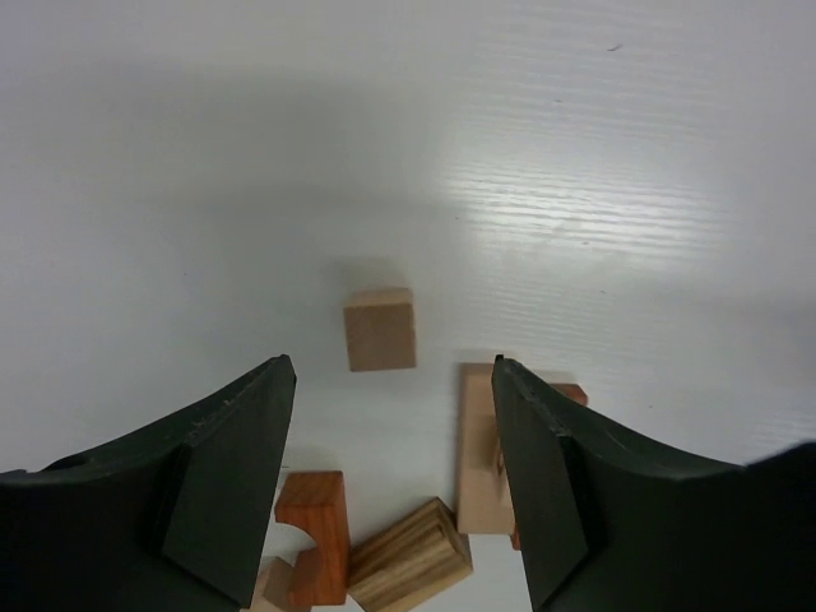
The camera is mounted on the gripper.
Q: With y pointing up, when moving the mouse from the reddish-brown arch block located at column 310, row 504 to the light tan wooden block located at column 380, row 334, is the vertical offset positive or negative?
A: positive
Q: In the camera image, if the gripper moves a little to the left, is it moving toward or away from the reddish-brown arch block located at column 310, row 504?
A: toward
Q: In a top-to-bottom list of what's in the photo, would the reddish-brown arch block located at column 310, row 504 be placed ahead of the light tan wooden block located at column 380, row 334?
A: no
